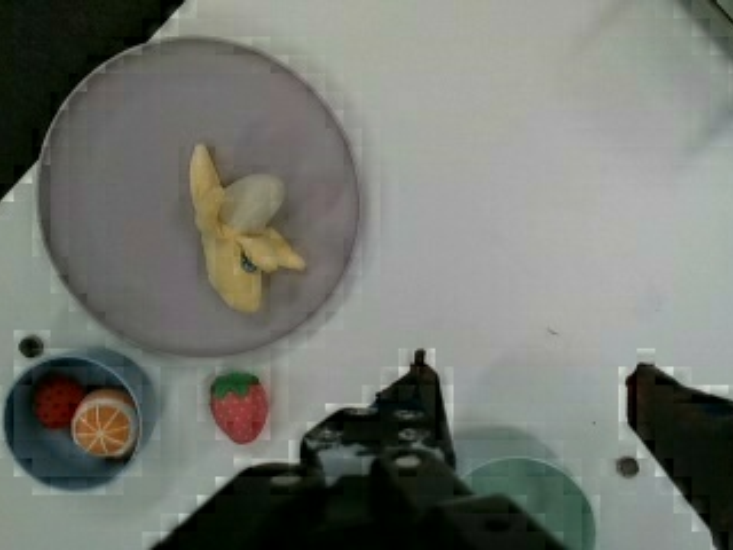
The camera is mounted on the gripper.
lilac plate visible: yes
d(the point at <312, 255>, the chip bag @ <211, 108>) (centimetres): not visible
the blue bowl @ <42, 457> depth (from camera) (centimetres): 51.3
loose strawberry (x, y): <241, 406>
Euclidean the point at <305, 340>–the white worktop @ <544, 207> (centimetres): 20.6
